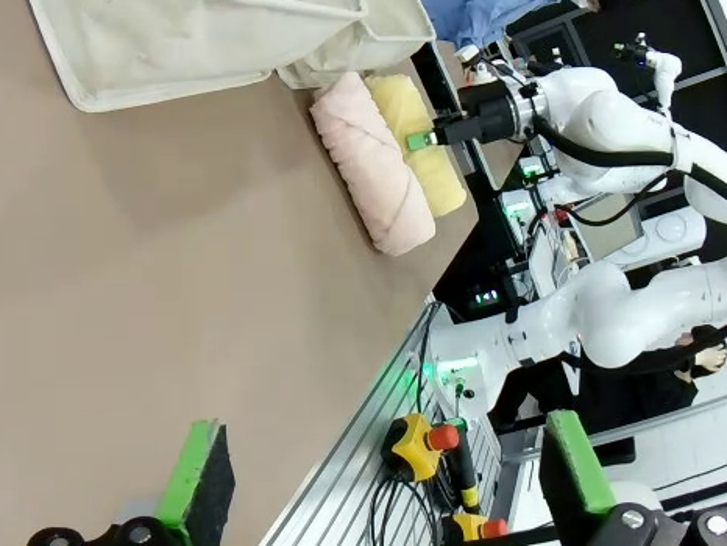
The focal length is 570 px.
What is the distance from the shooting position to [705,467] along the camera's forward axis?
2408 millimetres

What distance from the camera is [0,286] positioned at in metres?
0.262

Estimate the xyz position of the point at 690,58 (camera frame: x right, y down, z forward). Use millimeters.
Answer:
(2433, -1611, 3529)

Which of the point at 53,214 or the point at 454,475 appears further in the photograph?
the point at 454,475

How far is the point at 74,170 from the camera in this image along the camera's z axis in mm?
329

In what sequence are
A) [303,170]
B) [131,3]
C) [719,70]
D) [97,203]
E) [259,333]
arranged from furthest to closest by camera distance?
1. [719,70]
2. [303,170]
3. [259,333]
4. [97,203]
5. [131,3]

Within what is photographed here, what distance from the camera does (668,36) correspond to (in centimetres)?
354.7

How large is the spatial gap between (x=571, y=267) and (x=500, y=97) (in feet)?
7.342

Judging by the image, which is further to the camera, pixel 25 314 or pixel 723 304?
pixel 723 304

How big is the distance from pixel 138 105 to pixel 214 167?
0.089 metres

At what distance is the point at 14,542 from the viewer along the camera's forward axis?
0.721 feet

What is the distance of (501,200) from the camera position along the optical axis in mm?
1980

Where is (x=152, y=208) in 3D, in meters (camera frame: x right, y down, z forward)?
(-0.151, -0.046, 0.383)

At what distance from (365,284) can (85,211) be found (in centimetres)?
35.1

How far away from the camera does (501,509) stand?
111.8cm

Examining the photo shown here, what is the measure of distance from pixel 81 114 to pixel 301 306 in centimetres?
25.5

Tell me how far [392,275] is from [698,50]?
13.342 ft

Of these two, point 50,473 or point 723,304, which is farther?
point 723,304

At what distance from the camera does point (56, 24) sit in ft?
1.054

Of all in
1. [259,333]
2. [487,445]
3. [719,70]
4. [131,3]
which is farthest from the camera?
[719,70]

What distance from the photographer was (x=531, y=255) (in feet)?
7.080

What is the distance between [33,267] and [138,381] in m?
0.095

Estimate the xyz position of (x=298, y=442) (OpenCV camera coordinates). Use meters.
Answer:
(-0.053, 0.136, 0.441)
